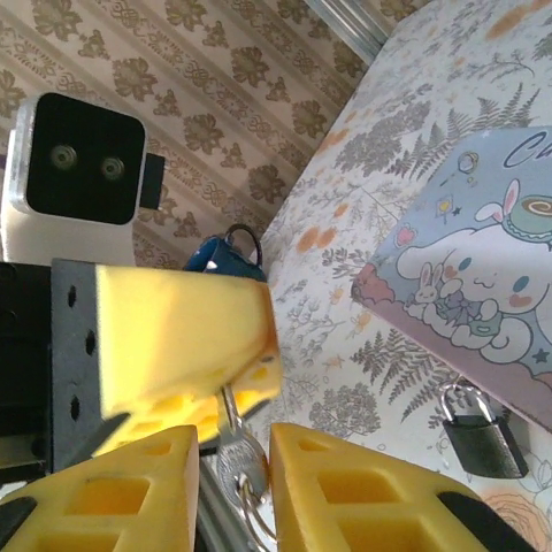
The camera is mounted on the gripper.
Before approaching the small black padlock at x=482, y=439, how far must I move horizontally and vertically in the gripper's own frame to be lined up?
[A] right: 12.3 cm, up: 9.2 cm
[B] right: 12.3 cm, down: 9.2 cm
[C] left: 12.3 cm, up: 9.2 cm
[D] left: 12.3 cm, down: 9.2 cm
[B] right: 12.3 cm, down: 9.2 cm
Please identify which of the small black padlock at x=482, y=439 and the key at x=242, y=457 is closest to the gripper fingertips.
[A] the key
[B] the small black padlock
[A] the key
